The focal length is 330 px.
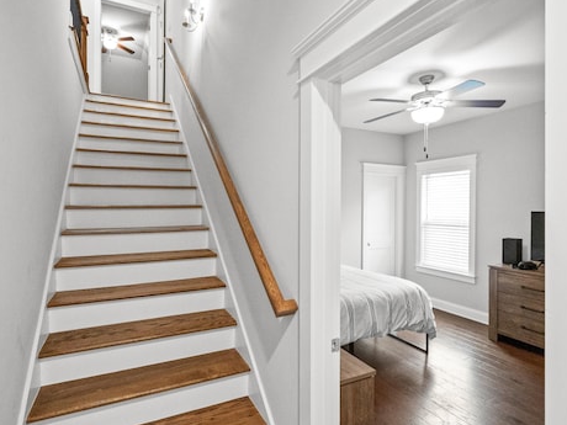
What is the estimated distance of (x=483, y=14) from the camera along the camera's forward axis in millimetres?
2130

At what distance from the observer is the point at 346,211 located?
519 cm

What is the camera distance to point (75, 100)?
3099mm

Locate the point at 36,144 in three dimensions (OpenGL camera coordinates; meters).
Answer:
(-1.30, 0.35, -1.72)

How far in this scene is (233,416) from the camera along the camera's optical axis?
165 cm

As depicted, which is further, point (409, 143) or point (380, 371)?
point (409, 143)

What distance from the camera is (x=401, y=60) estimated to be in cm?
280

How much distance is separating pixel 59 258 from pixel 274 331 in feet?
5.04

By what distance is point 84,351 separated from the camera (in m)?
1.63

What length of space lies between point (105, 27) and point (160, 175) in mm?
4490

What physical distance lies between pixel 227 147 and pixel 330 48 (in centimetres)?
129

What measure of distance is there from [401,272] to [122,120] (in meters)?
4.79

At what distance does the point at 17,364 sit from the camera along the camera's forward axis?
4.26 ft

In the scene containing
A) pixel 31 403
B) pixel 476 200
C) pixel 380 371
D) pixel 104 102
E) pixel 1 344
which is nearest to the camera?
pixel 1 344

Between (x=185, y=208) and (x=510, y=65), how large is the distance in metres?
3.03

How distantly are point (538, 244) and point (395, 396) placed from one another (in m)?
2.44

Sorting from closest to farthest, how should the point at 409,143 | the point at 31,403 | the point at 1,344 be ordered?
the point at 1,344 < the point at 31,403 < the point at 409,143

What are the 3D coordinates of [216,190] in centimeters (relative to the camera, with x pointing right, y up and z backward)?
(-50, 16, -247)

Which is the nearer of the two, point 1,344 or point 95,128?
point 1,344

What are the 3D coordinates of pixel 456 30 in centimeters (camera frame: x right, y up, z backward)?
(118, 125, -230)

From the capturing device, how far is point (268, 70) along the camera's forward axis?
5.39 feet

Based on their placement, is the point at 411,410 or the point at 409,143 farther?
the point at 409,143

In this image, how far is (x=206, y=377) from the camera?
1693mm
